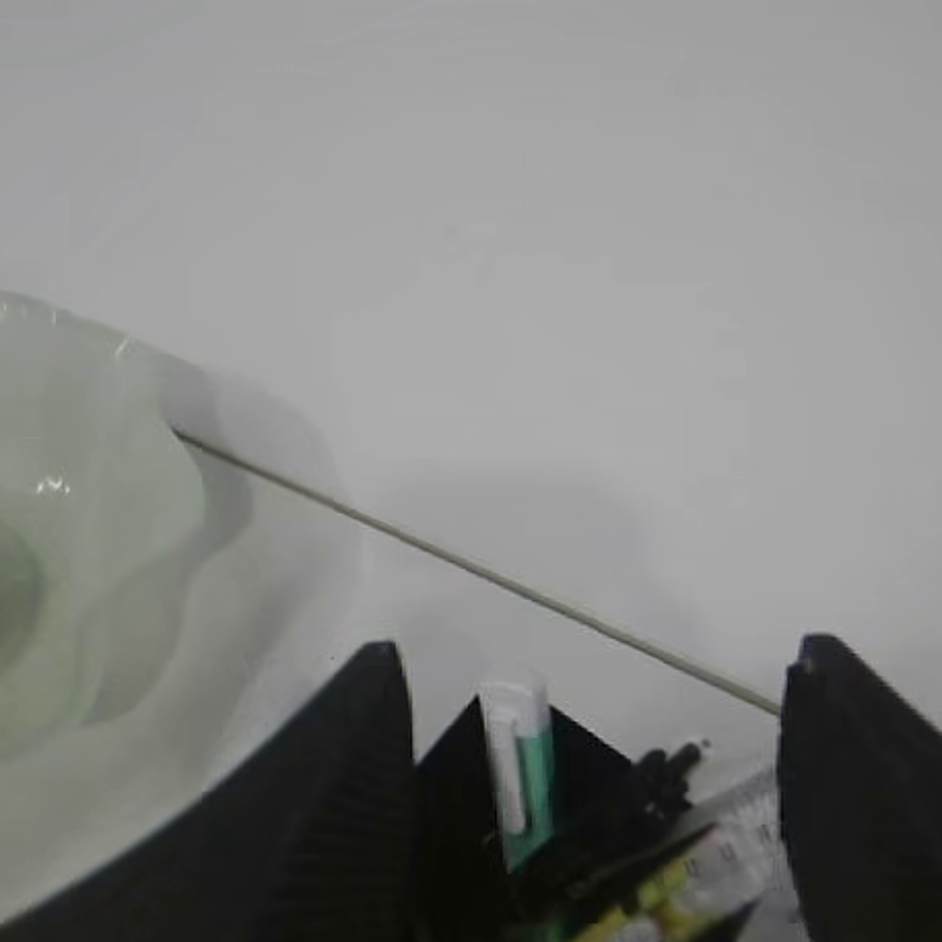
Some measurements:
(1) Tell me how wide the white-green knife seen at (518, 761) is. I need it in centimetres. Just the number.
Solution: 1.3
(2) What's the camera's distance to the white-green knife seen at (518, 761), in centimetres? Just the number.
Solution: 22.4
